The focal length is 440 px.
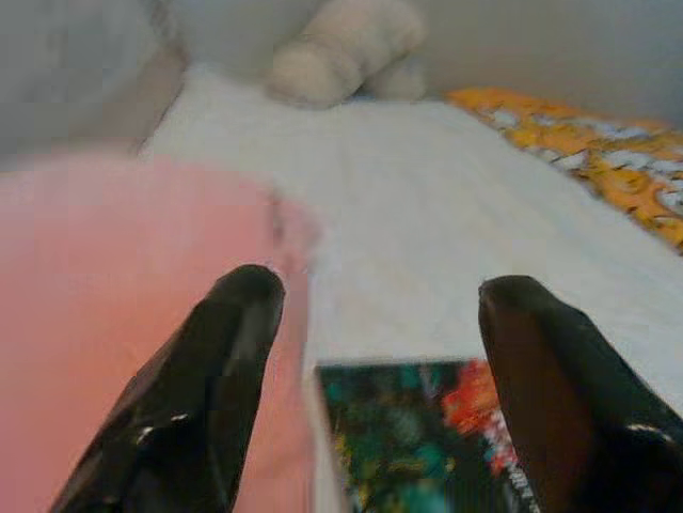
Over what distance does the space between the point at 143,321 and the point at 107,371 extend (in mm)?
26

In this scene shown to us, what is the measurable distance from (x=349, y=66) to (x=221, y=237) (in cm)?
88.3

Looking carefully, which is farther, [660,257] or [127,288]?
[660,257]

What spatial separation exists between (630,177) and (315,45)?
71.7cm

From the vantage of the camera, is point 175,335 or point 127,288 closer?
point 175,335

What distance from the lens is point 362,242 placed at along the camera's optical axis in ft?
1.69

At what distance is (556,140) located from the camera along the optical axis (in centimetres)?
102.2

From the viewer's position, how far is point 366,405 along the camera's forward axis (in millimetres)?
313

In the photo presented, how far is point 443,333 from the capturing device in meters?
0.40

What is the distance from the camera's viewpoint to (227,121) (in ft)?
2.67

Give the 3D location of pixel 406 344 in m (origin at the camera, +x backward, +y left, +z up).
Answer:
(-0.381, -0.051, -0.075)

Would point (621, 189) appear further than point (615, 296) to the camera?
Yes

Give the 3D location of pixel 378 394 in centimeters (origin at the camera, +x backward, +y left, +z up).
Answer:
(-32.3, -2.3, -10.1)

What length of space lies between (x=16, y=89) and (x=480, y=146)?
0.77 meters

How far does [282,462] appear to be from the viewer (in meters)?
0.18

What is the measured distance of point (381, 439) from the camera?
0.29 m

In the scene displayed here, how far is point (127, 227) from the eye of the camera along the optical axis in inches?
8.49

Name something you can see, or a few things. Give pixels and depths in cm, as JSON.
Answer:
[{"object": "book", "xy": [427, 428], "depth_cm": 30.3}]
